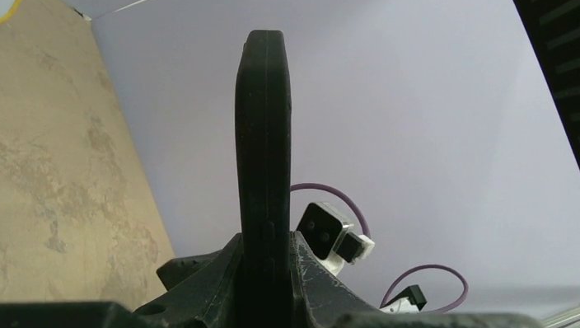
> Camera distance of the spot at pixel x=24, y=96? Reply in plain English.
18.2 inches or so.
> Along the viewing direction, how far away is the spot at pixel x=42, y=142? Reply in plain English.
Estimated at 18.3 inches.
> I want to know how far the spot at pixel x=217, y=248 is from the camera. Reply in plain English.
Roughly 31.4 inches.
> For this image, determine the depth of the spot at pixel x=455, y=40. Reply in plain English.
About 32.1 inches.
